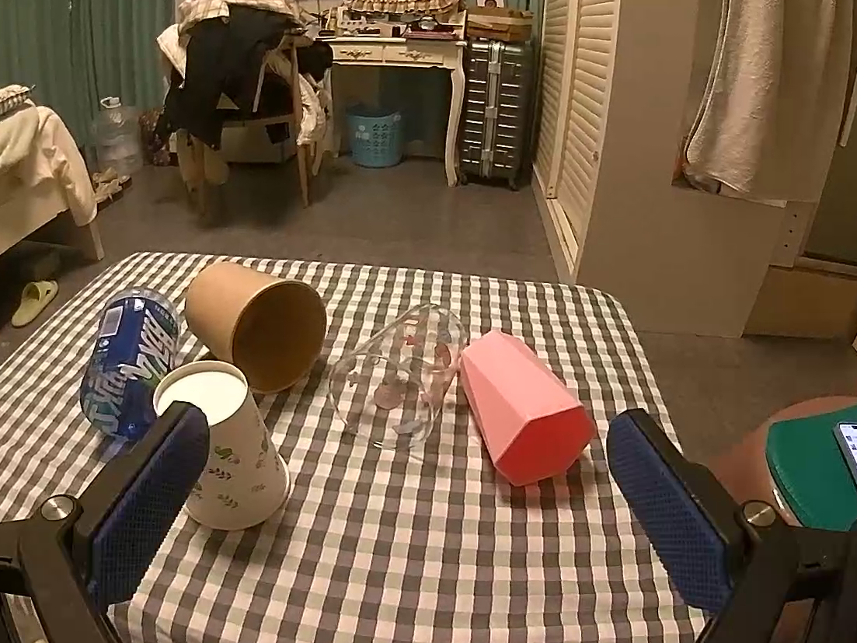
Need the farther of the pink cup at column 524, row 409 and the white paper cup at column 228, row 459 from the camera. pink cup
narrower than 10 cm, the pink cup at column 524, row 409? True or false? True
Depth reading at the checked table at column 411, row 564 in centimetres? 22.3
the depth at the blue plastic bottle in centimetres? 26.5
